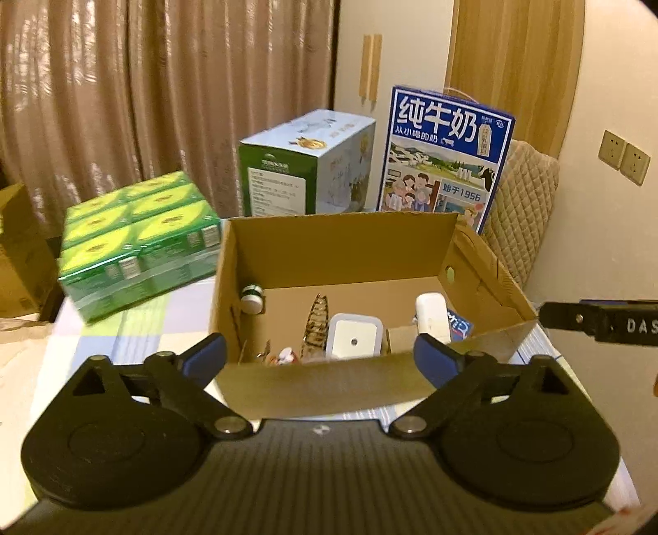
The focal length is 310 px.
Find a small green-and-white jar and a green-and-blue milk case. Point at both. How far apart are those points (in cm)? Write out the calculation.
Small green-and-white jar: pixel (252, 297), depth ≈ 40.7 cm
Green-and-blue milk case: pixel (304, 173), depth ≈ 38.4 cm
Difference in the image plane ≈ 17.8 cm
Depth difference = 40.7 − 38.4 = 2.3 cm
Total distance = √(difference in the image plane² + depth difference²) = √(17.8² + 2.3²) = 17.9 cm
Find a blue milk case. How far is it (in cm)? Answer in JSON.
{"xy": [444, 157], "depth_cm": 50.3}
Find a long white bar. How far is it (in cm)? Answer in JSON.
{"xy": [430, 315], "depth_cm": 33.9}
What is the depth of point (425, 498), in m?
0.039
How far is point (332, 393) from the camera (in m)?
0.271
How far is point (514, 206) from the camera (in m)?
0.685
